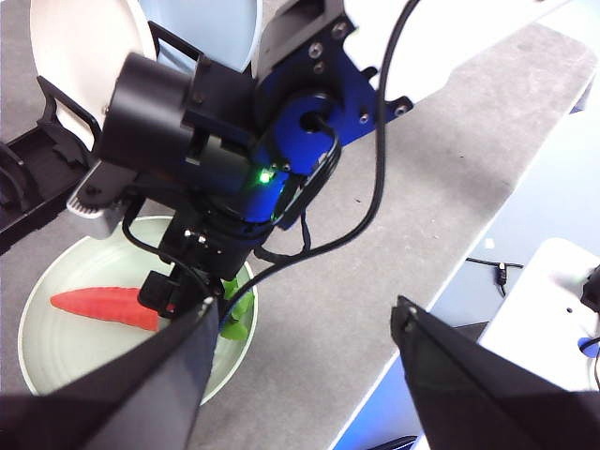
gripper advance to level with the plate near (x=63, y=344): 199 mm
measured fingertip distance to the carrot: 299 mm
L/R offset to the plate near (x=63, y=344): 213 mm to the left
